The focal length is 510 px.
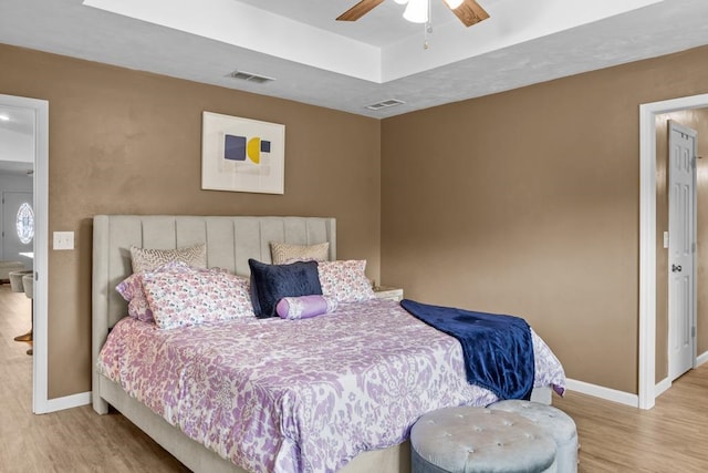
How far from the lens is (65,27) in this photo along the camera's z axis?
3002 mm

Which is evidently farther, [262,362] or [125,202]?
[125,202]

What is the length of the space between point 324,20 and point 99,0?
1.48 metres

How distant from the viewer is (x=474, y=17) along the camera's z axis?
2.47 meters

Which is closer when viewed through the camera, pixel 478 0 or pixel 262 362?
pixel 262 362

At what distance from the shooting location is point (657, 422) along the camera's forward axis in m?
3.34

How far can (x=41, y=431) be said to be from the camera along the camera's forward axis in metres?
3.16

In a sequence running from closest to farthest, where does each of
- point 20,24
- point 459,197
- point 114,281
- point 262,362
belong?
point 262,362
point 20,24
point 114,281
point 459,197

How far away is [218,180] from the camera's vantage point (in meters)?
4.26

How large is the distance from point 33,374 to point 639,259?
169 inches

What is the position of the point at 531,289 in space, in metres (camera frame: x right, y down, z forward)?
(1.48, 0.44, 4.24)

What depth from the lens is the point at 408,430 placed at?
231 centimetres

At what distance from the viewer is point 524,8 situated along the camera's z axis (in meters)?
3.19

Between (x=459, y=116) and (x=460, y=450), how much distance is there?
344 cm

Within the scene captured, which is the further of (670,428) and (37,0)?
(670,428)

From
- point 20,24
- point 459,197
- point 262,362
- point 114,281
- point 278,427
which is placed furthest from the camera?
point 459,197

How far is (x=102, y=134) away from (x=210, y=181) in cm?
88

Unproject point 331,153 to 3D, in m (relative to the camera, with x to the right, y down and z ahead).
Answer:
(-0.23, -0.84, 5.13)

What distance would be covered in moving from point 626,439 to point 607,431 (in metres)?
0.13

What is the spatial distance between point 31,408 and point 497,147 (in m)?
4.12

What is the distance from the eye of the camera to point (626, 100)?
12.0ft

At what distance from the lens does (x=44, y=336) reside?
11.4 ft

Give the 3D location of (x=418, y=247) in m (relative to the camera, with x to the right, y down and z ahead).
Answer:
(0.66, 0.11, 5.17)
